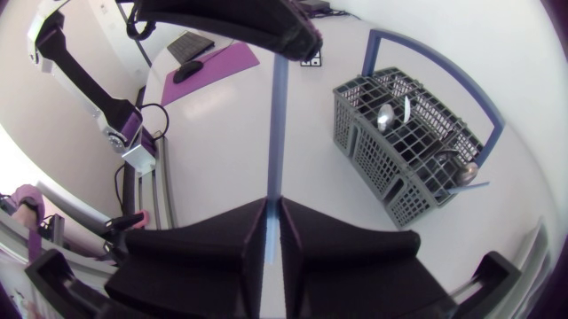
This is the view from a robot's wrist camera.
Given 500mm, is the surface at (352, 167) nearer the camera than that? yes
The surface at (159, 159) and the surface at (140, 61): which of them is farther from the lens? surface at (140, 61)
What is the distance between the surface at (159, 159) and the surface at (352, 167), measured point to point? (Unit: millimeters) No need to be exact. Leave out the unit. 382
Tell me which of the surface at (134, 145) and the surface at (235, 75) sits nearer to the lens. surface at (134, 145)
How much distance lies between the surface at (235, 75) and the surface at (140, 61), point to point? (Unit: millimeters) No need to be exact. Leave out the unit. 2429
So how far away from us is the surface at (441, 146) in this picture? (Unit: millimeters) No need to be exact. Leave out the unit. 190
